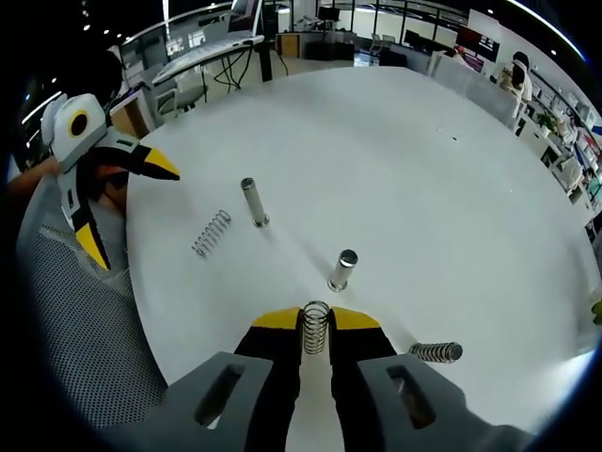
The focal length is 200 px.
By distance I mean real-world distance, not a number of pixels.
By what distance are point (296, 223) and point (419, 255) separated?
5.08 inches

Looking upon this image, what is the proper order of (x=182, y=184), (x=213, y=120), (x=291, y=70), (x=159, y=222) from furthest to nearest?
1. (x=291, y=70)
2. (x=213, y=120)
3. (x=182, y=184)
4. (x=159, y=222)

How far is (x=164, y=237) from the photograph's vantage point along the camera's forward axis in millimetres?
190

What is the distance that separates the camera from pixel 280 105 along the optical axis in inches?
14.23

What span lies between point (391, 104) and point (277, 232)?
0.413 metres

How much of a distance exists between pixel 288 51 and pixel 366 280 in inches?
218.64

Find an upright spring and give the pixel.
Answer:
(317,332)

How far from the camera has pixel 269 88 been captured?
434mm

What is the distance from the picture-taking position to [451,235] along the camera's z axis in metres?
0.188

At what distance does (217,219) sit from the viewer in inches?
7.99

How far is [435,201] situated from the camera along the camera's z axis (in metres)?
0.215

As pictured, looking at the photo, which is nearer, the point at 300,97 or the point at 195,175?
the point at 195,175

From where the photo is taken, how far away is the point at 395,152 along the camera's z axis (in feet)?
0.885

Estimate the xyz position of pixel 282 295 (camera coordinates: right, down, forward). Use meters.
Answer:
(-0.022, 0.062, 0.160)

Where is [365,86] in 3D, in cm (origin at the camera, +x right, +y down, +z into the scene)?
(16.0, -38.2, 45.0)

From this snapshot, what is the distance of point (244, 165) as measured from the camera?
0.253m

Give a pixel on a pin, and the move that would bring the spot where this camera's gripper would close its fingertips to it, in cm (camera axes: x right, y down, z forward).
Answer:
[344, 269], offset (1.8, -3.2, -0.7)

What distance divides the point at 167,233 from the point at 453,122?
0.626 metres

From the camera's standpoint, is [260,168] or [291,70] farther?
[291,70]
